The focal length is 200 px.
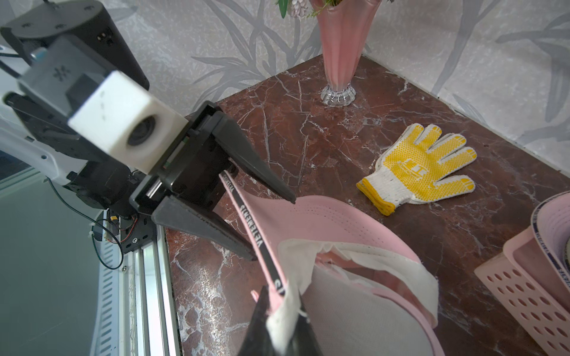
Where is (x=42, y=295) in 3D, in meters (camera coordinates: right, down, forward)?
(-0.468, 0.215, 0.396)

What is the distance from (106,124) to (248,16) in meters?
0.659

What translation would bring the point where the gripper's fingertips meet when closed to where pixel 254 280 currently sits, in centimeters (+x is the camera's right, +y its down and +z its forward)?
(-4.3, 11.2, 25.1)

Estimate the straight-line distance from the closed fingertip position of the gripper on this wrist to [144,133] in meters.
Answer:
0.108

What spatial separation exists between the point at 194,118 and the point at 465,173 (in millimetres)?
485

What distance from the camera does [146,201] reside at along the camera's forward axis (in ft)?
0.508

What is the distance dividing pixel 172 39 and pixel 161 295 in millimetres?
592

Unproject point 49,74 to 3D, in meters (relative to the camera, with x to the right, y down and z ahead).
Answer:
(-0.092, -0.039, 0.080)

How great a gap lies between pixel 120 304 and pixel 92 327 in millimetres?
51

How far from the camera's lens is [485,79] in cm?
42.8

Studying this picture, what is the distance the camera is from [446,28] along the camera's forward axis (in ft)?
1.483

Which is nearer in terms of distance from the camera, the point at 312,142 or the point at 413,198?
the point at 413,198

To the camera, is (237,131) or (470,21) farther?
(470,21)

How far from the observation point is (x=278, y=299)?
7.0cm

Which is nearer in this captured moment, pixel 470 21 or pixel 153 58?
pixel 470 21

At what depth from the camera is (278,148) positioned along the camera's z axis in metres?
0.497

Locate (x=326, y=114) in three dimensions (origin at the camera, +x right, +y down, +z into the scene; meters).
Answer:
(0.128, -0.160, 0.532)

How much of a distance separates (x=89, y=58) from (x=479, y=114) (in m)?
0.666

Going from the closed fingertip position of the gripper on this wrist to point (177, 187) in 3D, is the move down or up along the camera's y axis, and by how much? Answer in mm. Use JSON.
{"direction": "up", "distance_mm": 45}

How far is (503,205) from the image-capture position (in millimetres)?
346

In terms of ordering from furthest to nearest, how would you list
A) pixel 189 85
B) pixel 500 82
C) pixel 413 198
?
1. pixel 189 85
2. pixel 500 82
3. pixel 413 198

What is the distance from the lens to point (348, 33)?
0.395 meters

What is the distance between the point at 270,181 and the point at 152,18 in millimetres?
606

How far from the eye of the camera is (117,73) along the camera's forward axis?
0.086 metres

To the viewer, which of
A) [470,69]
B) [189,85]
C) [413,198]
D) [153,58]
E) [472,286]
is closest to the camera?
[472,286]

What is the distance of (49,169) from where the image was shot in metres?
0.302

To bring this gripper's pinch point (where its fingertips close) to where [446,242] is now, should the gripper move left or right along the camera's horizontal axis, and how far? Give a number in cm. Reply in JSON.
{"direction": "right", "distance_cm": 27.7}
